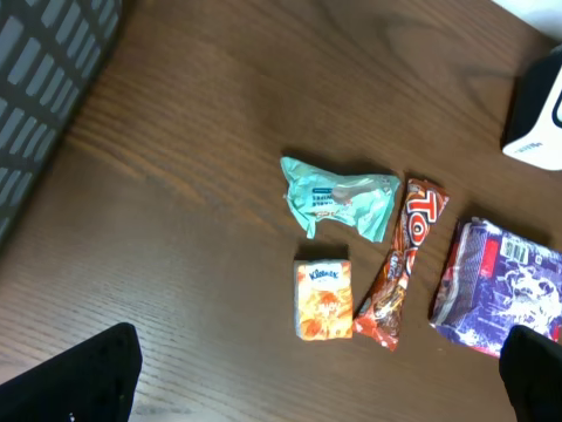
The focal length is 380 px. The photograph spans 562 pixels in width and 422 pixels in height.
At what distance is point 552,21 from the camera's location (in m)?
0.42

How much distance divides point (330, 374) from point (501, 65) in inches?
15.96

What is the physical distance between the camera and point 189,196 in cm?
36.7

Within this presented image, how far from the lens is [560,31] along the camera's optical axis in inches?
16.90

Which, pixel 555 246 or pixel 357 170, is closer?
pixel 357 170

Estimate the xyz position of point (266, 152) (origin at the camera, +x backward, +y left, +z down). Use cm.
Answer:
(-38.0, 1.4, -5.7)

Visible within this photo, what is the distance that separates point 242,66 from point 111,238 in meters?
0.20

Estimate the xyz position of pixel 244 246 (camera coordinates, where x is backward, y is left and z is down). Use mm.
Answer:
(-375, 35, 35)

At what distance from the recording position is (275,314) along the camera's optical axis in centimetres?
37.8

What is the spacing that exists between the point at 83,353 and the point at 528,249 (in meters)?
0.40

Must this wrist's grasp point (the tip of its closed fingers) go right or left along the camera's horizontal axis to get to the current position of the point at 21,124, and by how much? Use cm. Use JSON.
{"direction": "left", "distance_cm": 16.5}

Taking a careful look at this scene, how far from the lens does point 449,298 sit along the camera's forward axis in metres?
0.38

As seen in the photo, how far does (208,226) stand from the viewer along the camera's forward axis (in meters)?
0.37

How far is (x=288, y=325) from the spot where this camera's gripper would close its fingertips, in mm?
296

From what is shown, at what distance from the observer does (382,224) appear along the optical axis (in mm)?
353

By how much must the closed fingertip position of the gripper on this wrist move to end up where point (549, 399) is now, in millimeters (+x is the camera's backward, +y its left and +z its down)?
(21, -48, 5)

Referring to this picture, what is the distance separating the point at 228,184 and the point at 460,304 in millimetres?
256

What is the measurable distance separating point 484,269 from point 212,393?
287 mm

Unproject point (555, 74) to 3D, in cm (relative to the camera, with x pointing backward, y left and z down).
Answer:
(-35.4, -27.5, -13.7)

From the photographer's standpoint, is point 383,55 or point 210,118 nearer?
point 210,118

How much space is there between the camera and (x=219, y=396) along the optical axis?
0.37 m

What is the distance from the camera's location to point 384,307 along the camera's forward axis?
0.37 meters

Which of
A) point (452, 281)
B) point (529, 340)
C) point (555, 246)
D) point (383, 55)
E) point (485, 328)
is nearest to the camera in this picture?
point (529, 340)

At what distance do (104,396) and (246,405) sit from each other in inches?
12.49

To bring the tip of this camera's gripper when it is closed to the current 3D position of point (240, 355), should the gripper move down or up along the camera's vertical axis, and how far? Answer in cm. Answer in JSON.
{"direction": "down", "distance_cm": 10.6}

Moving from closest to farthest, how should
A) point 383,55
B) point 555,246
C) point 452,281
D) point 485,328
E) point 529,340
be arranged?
point 529,340 → point 485,328 → point 452,281 → point 383,55 → point 555,246

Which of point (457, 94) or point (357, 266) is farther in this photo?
point (457, 94)
